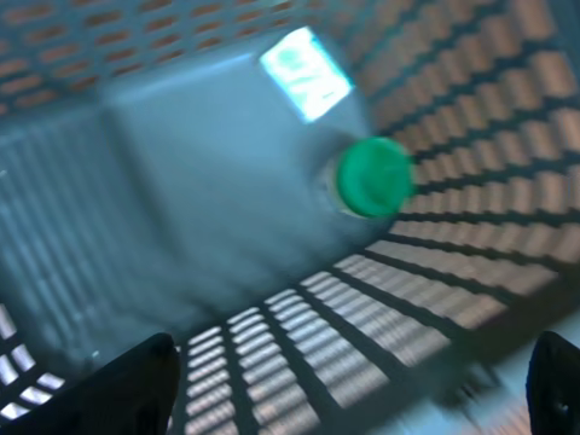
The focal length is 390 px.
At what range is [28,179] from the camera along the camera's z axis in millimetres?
346

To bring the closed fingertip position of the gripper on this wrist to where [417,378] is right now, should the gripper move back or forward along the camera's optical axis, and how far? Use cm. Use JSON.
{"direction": "forward", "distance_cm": 7.1}

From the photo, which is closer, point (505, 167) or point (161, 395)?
point (161, 395)

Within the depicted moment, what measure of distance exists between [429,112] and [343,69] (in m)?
0.12

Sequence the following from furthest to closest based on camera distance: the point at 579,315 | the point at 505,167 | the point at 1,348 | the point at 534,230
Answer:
the point at 1,348
the point at 505,167
the point at 534,230
the point at 579,315

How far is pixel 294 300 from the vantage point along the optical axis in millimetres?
334

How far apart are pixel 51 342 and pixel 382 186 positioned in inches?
11.97

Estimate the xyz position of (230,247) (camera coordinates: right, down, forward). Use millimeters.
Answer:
(-55, 28, 375)

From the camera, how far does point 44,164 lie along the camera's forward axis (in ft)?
1.14

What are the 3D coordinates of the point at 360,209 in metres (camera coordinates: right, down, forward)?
(0.058, -0.006, 0.316)

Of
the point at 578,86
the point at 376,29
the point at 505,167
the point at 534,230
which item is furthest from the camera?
the point at 376,29

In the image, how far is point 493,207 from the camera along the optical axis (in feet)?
0.90

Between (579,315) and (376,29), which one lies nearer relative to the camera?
(579,315)

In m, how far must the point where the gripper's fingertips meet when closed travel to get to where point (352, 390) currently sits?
0.10

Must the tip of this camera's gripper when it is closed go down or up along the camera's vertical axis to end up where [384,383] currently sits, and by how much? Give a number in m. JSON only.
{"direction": "down", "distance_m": 0.041}

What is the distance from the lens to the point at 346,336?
9.12 inches

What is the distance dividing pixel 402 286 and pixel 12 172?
32.7 centimetres

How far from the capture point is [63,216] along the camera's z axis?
35.1 centimetres

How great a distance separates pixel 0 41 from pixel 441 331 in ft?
1.02

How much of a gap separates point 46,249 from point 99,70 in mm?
154

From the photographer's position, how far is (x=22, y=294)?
340 millimetres

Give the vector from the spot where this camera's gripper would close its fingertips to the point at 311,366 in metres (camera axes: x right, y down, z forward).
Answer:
(0.004, 0.049, 0.122)

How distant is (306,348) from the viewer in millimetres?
241

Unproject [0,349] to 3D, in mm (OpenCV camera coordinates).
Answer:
(-207, 95, 300)

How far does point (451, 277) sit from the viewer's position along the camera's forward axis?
0.24m

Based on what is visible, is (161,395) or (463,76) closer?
(161,395)

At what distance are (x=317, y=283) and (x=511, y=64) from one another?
0.738ft
